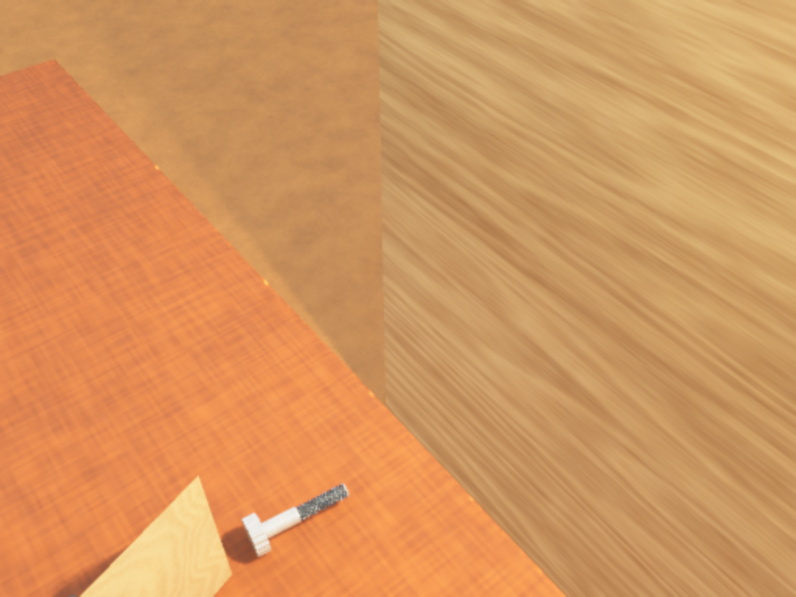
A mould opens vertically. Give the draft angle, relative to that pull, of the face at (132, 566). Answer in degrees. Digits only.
0
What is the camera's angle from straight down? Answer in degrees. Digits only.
44
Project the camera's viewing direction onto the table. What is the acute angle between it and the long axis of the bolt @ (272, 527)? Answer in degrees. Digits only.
60
